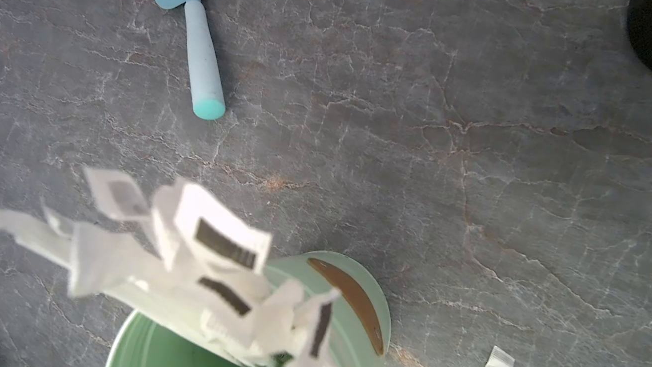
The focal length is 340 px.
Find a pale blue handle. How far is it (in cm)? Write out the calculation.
Position in the image: (202, 60)
Edges: (191, 0), (210, 119)
Size in the image = sqrt((210 - 191)**2 + (119 - 0)**2) = 121 px
Actual size ~ 10.7 cm
Depth = focal length * actual size / size in the image = 340 * 10.7 / 121 = 30.1 cm
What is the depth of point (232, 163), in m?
0.29
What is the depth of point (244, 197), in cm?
28.9
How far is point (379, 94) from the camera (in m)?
0.26
